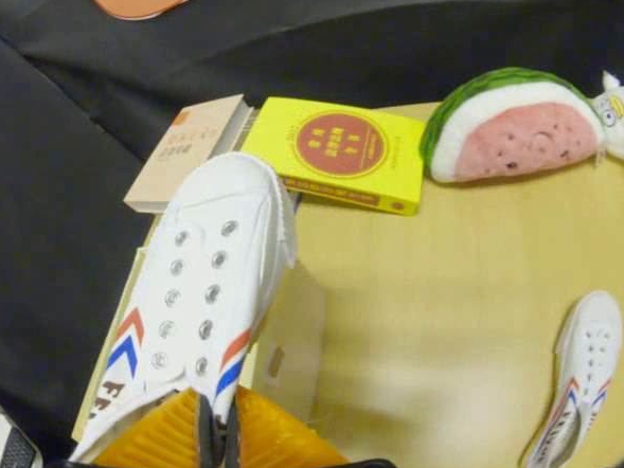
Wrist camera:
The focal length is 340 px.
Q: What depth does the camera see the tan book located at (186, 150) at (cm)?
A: 52.7 centimetres
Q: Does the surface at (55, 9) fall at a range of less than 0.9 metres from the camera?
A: yes
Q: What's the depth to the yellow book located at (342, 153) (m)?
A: 0.481 metres
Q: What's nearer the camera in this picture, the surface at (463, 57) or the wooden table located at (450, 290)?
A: the wooden table located at (450, 290)
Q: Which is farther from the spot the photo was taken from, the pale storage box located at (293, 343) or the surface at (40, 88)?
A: the surface at (40, 88)
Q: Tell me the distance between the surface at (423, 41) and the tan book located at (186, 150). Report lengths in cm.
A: 48.7 centimetres
